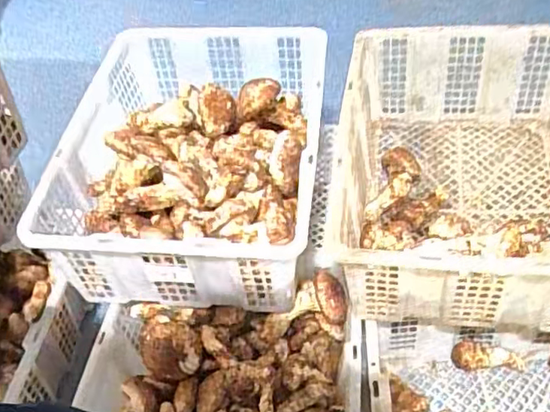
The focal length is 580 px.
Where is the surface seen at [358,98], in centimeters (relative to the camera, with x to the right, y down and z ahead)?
(12.2, -15.7, 86.0)

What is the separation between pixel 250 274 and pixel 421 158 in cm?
39.4

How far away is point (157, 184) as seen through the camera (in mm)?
765

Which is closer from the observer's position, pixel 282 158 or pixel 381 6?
pixel 282 158

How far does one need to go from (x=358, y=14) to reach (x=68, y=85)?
34.73 inches

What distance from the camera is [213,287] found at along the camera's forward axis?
74.7cm

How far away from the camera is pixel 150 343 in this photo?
751 mm

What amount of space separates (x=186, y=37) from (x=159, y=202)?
330 mm

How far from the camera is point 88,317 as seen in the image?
3.491 ft

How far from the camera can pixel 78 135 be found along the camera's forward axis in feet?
2.842

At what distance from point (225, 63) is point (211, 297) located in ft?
1.436

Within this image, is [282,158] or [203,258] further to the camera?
[282,158]

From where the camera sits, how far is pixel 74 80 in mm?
1541

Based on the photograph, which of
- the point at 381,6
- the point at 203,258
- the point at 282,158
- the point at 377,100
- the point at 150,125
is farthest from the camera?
the point at 381,6

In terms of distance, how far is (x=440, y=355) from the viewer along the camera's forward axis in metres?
0.863

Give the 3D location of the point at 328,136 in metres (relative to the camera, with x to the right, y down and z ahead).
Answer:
(0.093, -0.120, 1.015)

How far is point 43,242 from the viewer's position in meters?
0.700

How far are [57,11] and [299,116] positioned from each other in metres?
1.071

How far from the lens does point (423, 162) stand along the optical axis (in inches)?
37.18

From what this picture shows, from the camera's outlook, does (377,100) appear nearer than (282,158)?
No

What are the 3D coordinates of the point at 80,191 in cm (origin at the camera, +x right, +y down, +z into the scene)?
(-26.6, -1.9, 80.5)

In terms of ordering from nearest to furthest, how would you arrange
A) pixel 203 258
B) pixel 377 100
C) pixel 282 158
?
pixel 203 258 → pixel 282 158 → pixel 377 100

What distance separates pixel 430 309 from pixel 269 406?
23.9 centimetres
